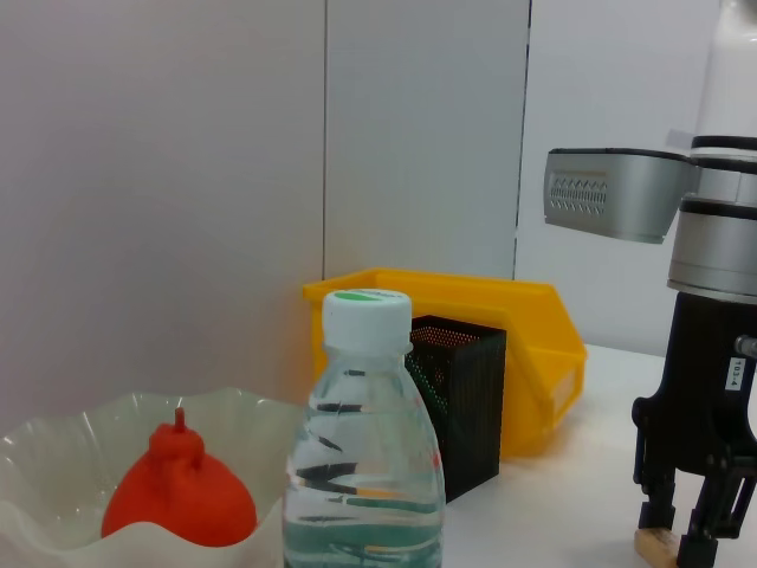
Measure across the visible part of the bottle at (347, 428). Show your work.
True size ≈ 4.8 cm
Endpoints: (301, 428), (432, 428)
Size in the image = 432 - 301 = 131 px
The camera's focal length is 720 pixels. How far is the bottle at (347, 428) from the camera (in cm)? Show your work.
Depth = focal length × true size / size in the image = 720 × 4.8 / 131 = 26.4 cm
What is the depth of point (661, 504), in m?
0.426
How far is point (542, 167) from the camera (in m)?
0.960
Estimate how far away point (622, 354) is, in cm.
89.7
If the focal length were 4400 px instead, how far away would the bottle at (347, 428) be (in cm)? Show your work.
Depth = focal length × true size / size in the image = 4400 × 4.8 / 131 = 161.2 cm
